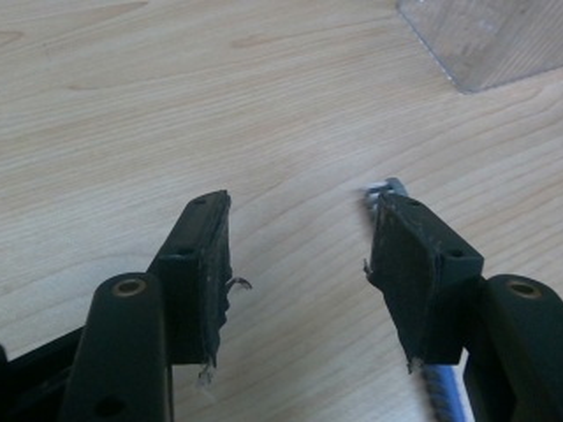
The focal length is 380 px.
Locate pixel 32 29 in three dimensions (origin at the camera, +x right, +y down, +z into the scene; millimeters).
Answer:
(-141, -103, 208)

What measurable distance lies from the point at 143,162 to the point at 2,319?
8.5 cm

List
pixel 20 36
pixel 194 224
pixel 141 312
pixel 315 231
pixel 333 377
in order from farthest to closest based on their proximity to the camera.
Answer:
pixel 20 36
pixel 315 231
pixel 333 377
pixel 194 224
pixel 141 312

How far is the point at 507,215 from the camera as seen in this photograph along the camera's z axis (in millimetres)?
182

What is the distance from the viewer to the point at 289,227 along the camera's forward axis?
0.555ft

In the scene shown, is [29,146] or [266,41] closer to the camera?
[29,146]

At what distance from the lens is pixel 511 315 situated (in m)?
0.064

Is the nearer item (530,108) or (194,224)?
(194,224)

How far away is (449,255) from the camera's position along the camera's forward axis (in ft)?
0.250

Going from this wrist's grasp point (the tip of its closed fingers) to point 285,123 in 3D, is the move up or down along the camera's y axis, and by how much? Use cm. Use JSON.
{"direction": "up", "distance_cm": 5.1}

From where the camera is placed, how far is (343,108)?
20.2 cm

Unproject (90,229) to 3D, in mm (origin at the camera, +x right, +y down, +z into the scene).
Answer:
(-82, 8, 161)

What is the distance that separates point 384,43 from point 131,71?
0.477 ft

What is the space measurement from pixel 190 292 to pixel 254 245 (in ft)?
0.293

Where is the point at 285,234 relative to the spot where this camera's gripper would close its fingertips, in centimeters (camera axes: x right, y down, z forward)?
(-0.4, 0.4, 5.5)

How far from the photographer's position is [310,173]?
0.182m

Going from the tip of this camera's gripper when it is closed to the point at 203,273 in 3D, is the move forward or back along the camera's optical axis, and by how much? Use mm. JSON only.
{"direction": "back", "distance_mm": 37}

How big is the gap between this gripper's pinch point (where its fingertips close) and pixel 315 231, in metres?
0.057

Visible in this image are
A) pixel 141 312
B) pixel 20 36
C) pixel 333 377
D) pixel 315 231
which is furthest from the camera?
pixel 20 36

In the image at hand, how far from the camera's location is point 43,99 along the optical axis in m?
0.188

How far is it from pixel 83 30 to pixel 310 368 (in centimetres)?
21.4

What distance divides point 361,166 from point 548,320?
129 mm

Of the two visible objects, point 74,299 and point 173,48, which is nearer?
point 74,299

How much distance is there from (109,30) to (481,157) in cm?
21.3

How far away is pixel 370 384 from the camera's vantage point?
5.68 inches

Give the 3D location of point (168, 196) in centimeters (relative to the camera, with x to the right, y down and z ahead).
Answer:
(-5.2, -0.7, 17.1)

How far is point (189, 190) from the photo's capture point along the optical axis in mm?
173
